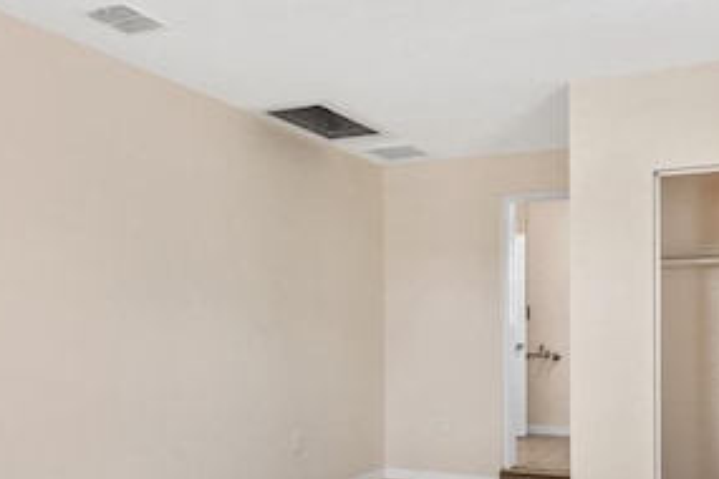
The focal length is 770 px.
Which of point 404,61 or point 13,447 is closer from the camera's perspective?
point 13,447

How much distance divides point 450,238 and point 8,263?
3.53m

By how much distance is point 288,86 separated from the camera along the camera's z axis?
4.45 metres

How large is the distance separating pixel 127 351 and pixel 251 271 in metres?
1.11

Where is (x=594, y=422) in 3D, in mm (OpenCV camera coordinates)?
(1244, 969, 3928)

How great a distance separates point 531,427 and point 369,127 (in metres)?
4.11

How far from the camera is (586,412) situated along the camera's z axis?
155 inches

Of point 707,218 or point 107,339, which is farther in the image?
point 707,218

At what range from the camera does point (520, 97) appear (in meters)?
4.57

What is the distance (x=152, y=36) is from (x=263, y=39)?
0.51 m

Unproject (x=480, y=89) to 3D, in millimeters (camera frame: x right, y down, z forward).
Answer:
(692, -827, 4447)

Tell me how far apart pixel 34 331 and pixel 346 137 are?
8.81ft

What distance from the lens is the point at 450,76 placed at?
167 inches

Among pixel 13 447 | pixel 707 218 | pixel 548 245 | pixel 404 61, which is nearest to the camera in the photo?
pixel 13 447

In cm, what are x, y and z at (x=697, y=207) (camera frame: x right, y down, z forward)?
(231, -21, 519)

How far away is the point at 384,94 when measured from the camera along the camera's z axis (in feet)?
15.1

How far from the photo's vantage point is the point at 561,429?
7.74 meters

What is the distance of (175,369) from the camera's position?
4.29m

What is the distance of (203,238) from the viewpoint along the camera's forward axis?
455 centimetres

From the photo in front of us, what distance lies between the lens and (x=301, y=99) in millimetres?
4684

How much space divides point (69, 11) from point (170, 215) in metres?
1.19

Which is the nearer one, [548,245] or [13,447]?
[13,447]

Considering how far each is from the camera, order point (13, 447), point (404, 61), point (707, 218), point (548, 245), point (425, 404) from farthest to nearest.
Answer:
point (548, 245), point (425, 404), point (707, 218), point (404, 61), point (13, 447)
